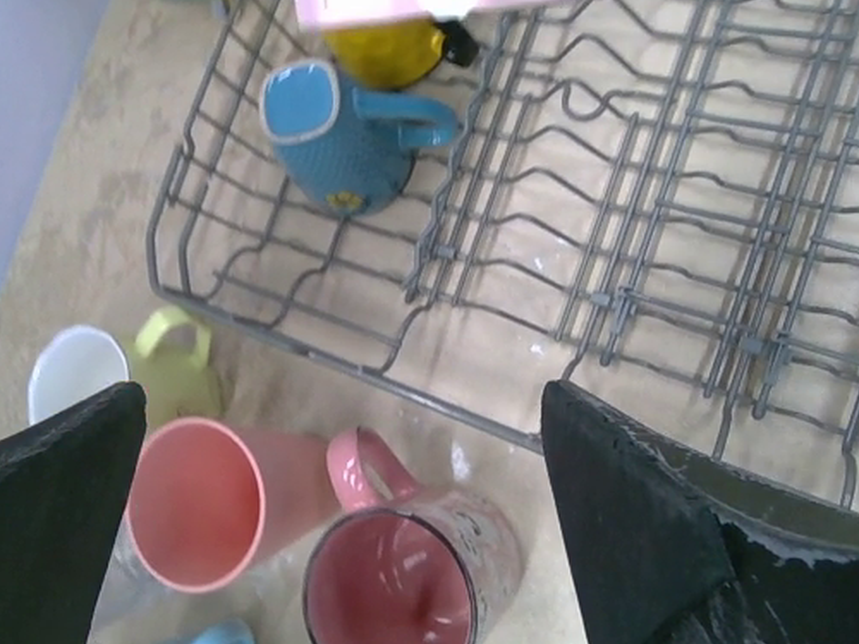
- Tapping the salmon mug near (203, 504) on its left side as the camera sees it: will that move the salmon mug near (203, 504) away from the yellow mug near (395, 50)?
a) no
b) yes
- a
- If the photo is revealed on screen with a downward wipe, which of the blue mug near (337, 146) or the salmon mug near (203, 504) shows up first?
a) the blue mug
b) the salmon mug
- a
- Suppose the gripper picks items starting from the bottom of the frame and working up. Which of the salmon mug near (203, 504) or the blue mug near (337, 146) does it pick second?
a) the blue mug
b) the salmon mug
- a
- Trimming the picture strip by strip from its top, does the yellow mug near (395, 50) survive longer than the lime mug near (177, 361)?
a) no
b) yes
- a
- Would shifting the white cup near (78, 373) a little to the left in the picture bring it closer to the blue mug near (337, 146) there?
a) no
b) yes
- a
